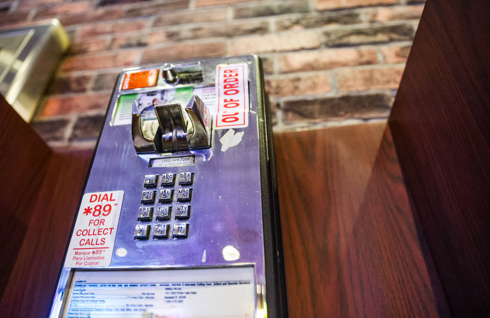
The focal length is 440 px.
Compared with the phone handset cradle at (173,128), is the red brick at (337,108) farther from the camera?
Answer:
yep
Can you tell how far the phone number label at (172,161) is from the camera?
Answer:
56 cm
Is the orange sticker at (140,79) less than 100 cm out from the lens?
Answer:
yep
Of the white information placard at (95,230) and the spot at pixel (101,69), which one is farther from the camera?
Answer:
the spot at pixel (101,69)
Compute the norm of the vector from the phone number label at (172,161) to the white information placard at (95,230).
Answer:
12 cm
